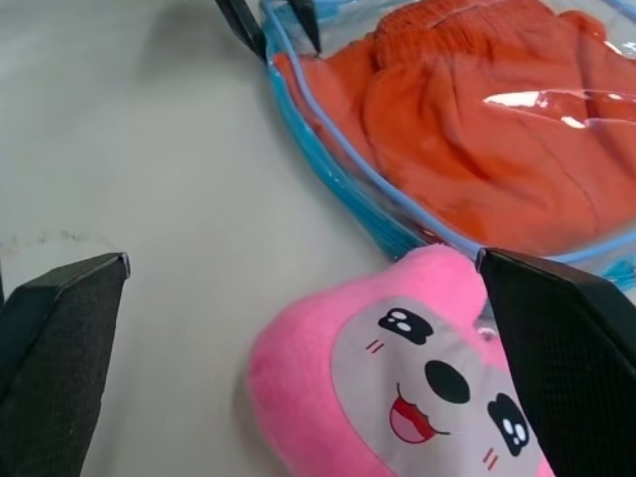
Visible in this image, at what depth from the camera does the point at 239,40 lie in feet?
1.07

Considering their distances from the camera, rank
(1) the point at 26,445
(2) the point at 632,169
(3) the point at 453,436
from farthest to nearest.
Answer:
(2) the point at 632,169
(3) the point at 453,436
(1) the point at 26,445

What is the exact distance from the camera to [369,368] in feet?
0.48

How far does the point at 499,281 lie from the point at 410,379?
0.182 feet

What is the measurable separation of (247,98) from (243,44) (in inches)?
2.07

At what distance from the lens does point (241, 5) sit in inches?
11.40

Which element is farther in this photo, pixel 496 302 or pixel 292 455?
pixel 292 455

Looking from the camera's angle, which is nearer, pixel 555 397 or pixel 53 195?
pixel 555 397

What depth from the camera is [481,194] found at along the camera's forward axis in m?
0.23

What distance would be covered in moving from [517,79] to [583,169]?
0.06 meters

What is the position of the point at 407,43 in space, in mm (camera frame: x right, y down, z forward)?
(49, -108, 281)

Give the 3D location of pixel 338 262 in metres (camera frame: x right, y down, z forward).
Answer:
(0.009, 0.011, 0.231)

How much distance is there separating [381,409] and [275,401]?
0.03 metres

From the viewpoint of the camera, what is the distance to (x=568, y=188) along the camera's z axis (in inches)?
9.27

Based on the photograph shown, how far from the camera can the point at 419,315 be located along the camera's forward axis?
0.536 ft

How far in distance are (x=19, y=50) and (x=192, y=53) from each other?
120mm

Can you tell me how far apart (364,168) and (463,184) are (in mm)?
45

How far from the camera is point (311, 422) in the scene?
141 mm

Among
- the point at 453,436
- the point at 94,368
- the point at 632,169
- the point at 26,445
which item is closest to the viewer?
the point at 26,445

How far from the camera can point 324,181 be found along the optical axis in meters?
0.25

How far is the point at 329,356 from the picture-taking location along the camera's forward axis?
5.91 inches

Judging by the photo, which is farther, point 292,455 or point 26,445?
point 292,455

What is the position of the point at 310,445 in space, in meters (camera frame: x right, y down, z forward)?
(-0.002, 0.057, 0.141)
